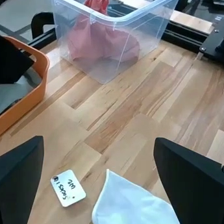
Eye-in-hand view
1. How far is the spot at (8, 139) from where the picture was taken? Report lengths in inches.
It's 12.8 inches away.
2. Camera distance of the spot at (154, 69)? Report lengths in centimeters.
Its depth is about 49.5 centimeters.
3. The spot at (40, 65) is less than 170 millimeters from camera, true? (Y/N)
N
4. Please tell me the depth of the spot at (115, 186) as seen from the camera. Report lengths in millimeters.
Looks like 301 millimeters.
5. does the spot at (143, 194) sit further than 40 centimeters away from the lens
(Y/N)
N
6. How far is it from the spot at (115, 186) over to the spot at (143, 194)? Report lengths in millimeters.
About 39 millimeters, straight-line.
